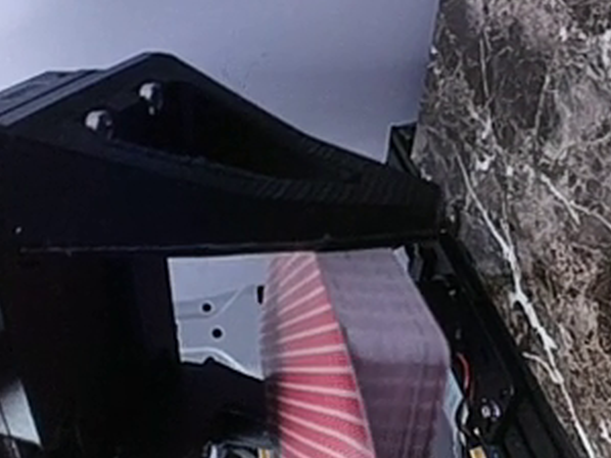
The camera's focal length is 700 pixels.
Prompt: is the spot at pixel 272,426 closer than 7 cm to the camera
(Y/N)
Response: N

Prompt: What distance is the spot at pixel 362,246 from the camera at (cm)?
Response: 11.8 cm

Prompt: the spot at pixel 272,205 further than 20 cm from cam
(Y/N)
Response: N

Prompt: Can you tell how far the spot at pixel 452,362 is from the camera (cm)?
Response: 50.8 cm

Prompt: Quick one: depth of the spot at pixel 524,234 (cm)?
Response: 42.2 cm

